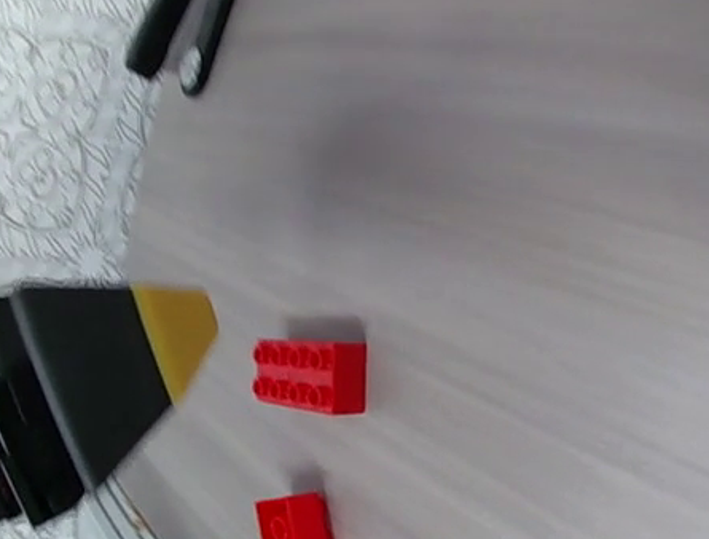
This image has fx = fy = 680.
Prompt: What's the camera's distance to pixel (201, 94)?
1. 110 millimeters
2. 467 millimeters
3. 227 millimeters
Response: 2

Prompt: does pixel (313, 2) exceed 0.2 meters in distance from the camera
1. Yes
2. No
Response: 1

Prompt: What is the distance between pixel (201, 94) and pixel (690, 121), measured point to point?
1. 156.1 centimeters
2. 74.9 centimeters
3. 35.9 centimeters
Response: 3

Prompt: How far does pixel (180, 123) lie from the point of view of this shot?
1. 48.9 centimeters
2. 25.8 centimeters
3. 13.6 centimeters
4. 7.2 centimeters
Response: 1

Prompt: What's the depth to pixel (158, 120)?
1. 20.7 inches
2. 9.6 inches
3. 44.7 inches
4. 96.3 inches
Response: 1

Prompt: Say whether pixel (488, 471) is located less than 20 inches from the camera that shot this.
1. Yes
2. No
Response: 1

